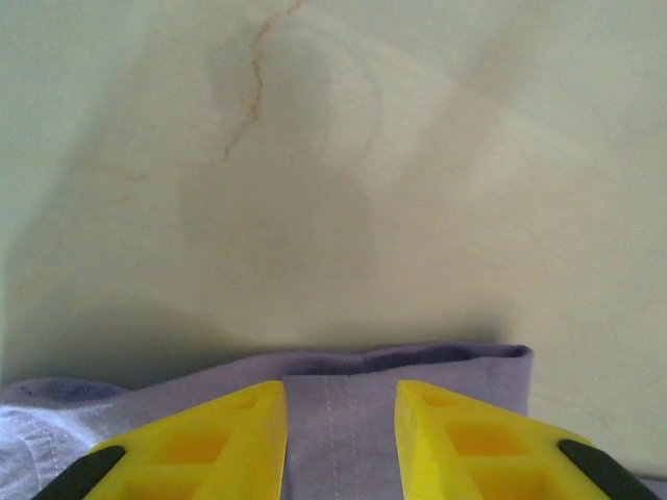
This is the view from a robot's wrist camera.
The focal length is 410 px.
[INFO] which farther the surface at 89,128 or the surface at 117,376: surface at 117,376
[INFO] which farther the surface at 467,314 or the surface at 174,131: surface at 467,314
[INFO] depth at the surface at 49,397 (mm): 115
